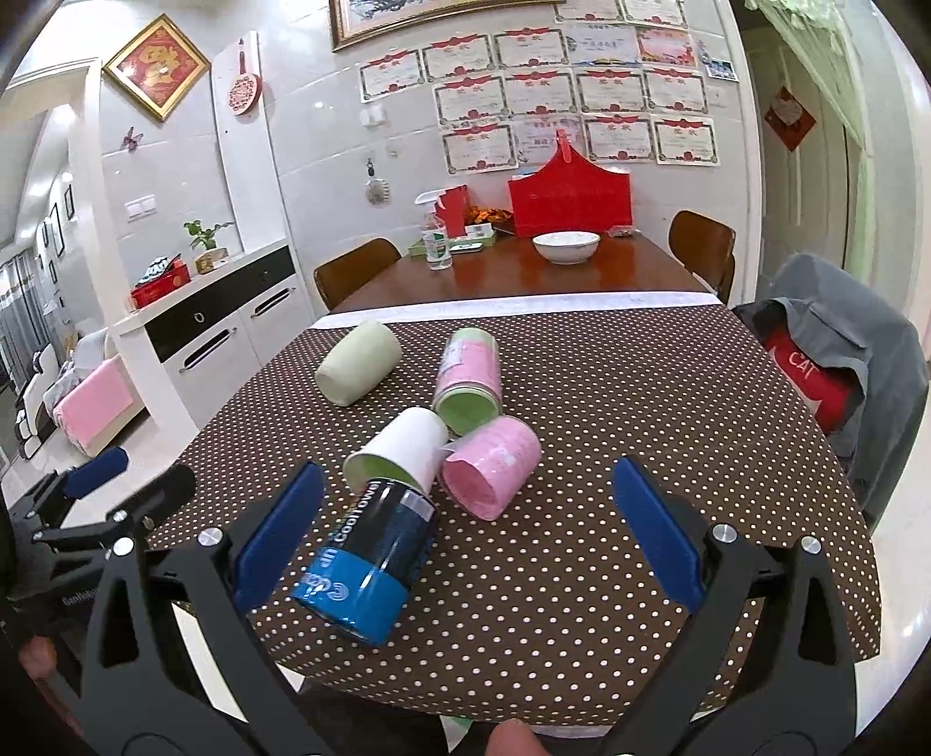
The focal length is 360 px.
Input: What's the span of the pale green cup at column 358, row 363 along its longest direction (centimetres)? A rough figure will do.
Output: 12cm
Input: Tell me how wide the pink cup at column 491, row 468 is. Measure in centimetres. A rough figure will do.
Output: 6cm
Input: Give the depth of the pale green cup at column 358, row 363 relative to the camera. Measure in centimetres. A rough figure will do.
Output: 42cm
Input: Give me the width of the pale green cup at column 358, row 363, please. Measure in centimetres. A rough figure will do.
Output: 7cm
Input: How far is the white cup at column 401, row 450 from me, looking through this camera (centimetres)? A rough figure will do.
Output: 27cm
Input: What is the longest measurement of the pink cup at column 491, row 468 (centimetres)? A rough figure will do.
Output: 9cm
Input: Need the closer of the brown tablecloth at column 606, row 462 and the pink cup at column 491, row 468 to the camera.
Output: The pink cup
